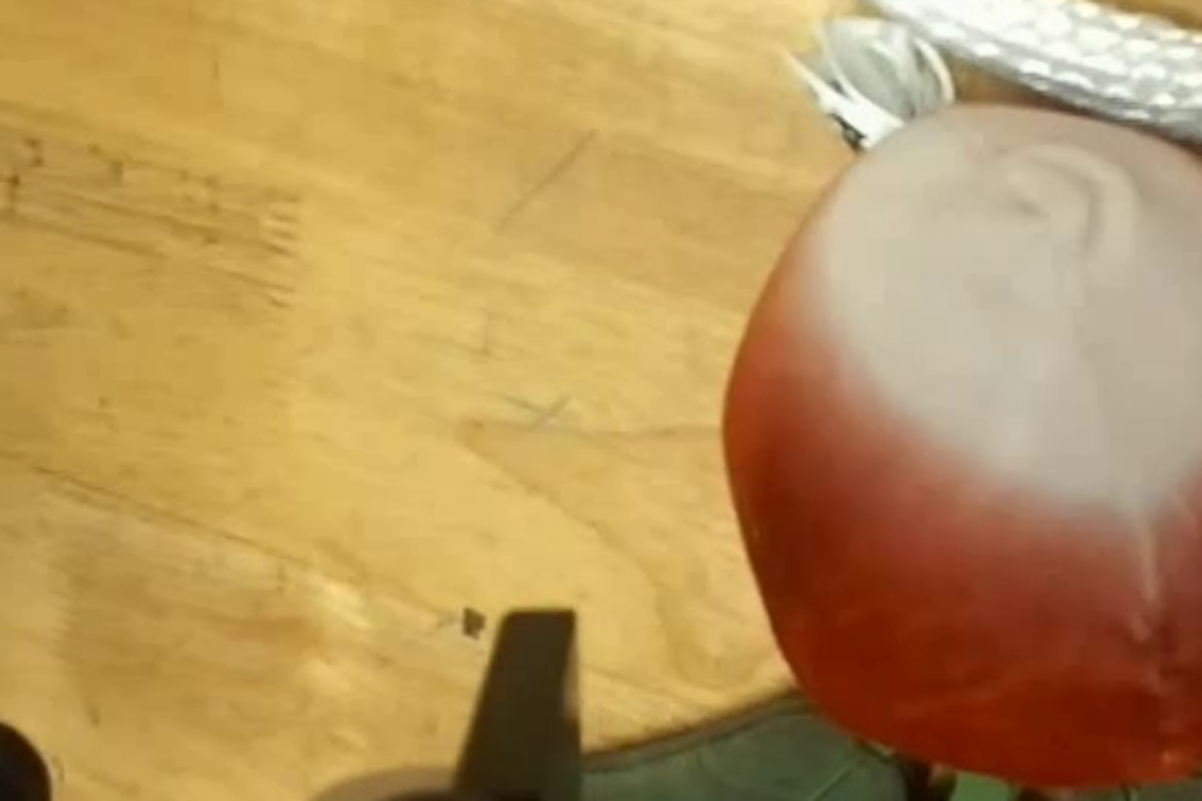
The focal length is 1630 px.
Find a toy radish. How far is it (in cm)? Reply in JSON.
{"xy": [1053, 446], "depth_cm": 17.4}
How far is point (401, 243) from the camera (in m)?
0.267
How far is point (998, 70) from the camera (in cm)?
21.4
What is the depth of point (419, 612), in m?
0.300
